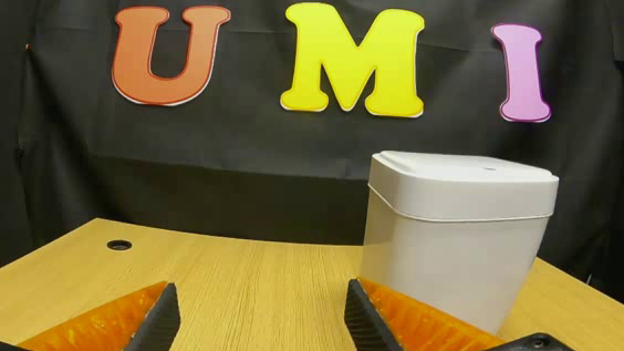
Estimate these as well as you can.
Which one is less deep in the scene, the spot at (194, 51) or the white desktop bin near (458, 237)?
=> Looks like the white desktop bin near (458, 237).
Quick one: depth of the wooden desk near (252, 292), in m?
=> About 0.520 metres from the camera.
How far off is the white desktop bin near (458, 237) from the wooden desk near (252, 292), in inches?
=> Straight line: 13.6 inches.
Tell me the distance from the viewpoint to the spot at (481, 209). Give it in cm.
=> Depth: 28.7 centimetres.
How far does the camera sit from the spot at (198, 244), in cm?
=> Maybe 68.8 centimetres.
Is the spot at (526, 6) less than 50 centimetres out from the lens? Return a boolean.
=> False
